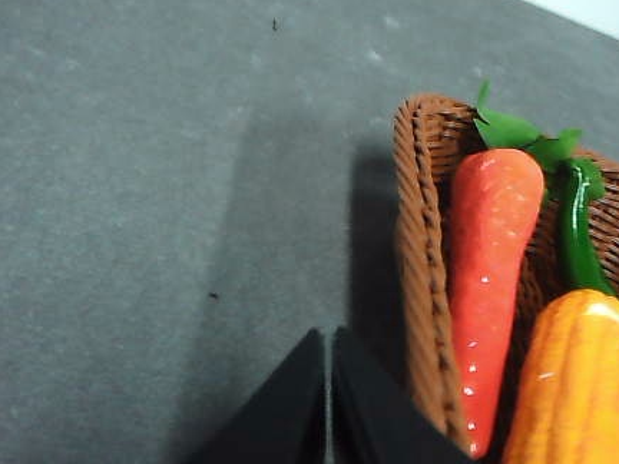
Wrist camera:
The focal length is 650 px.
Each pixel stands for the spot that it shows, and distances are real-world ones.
<question>Compute the norm of the vector from point <387, 312> to point <361, 224>.</question>
<answer>5.5 cm</answer>
<question>Compute the norm of the vector from point <144, 244> to point <191, 216>.</question>
<answer>2.9 cm</answer>
<question>Nearer to camera: point <410, 407>, or point <361, 224>?</question>
<answer>point <410, 407></answer>
<question>Would you say point <387, 312> or point <235, 19> is farther from the camera?</question>
<answer>point <235, 19></answer>
<question>Which of point <277, 162> or point <144, 244> is the shorter distance from the camera?</question>
<answer>point <144, 244></answer>
<question>Depth reading at point <191, 216>?</question>
<answer>29.6 cm</answer>
<question>What's the length of the vector from point <410, 407> to point <277, 162>?</question>
<answer>25.9 cm</answer>
